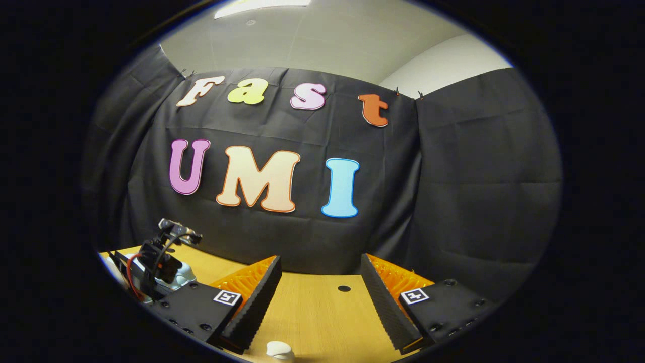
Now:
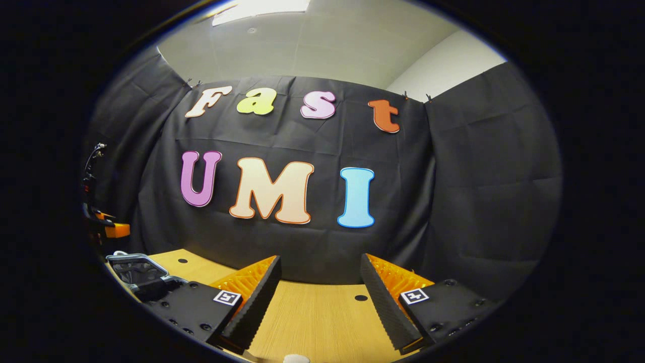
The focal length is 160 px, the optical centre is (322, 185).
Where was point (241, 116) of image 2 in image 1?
[231, 105]
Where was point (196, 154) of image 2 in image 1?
[185, 142]
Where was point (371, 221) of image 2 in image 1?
[354, 211]
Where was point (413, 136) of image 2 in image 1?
[401, 131]
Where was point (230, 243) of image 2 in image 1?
[216, 231]
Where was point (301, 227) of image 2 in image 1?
[285, 215]
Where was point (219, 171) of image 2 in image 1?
[207, 159]
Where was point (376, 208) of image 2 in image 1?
[360, 199]
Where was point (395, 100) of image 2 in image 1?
[386, 95]
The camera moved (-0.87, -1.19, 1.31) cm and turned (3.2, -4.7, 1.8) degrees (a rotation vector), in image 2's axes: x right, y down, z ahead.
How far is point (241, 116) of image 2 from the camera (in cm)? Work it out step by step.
In image 1: (231, 105)
Lens distortion: too large to triangulate
Depth by eye: about 71.7 cm
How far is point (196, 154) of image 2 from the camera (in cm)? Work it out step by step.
In image 1: (185, 142)
Lens distortion: too large to triangulate
Depth by eye: about 62.8 cm
